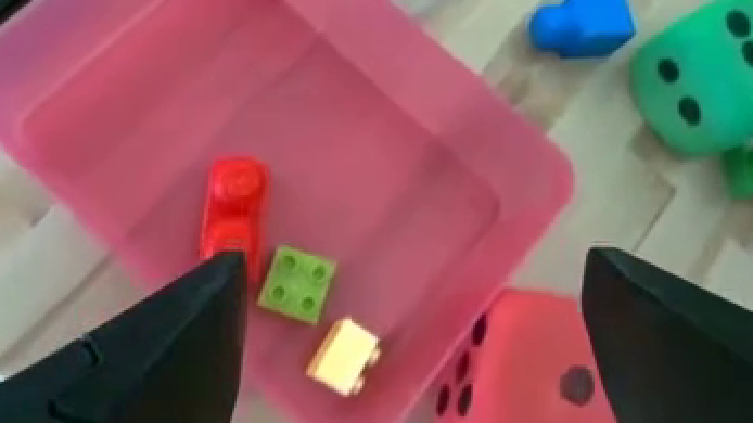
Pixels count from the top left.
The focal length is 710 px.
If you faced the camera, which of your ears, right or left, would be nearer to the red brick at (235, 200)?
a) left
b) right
b

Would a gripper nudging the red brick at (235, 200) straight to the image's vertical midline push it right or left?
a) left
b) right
b

